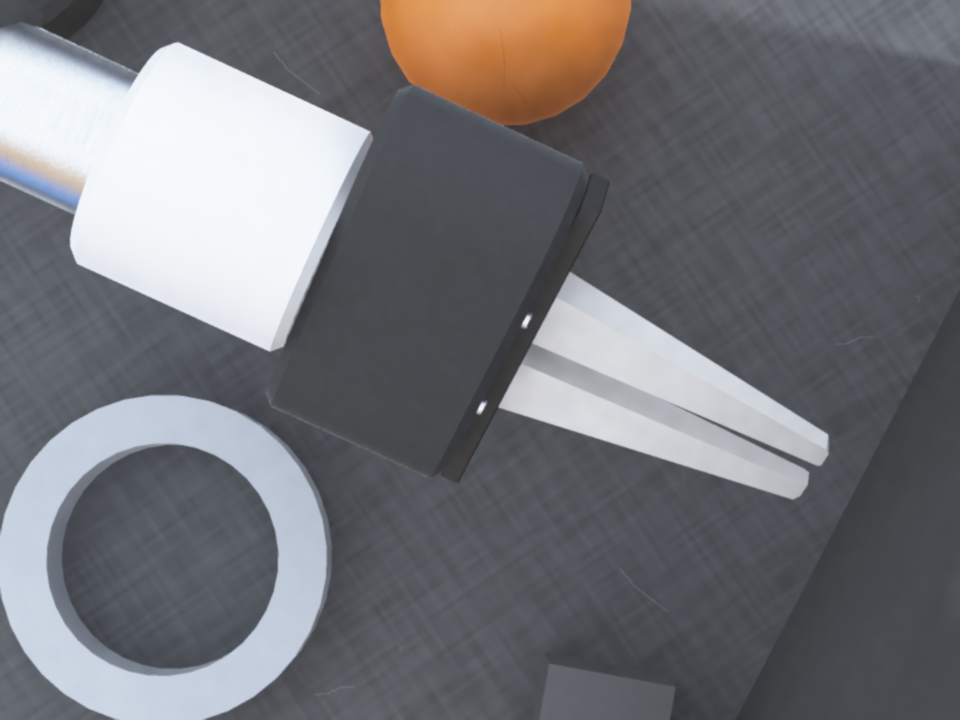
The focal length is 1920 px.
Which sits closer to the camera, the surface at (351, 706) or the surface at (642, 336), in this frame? the surface at (642, 336)
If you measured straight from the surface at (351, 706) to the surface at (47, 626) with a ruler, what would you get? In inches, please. around 4.1 inches
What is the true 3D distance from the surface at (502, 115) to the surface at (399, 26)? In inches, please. around 1.7 inches
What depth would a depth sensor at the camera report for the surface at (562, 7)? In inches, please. around 23.3 inches
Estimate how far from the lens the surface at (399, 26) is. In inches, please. around 23.9 inches
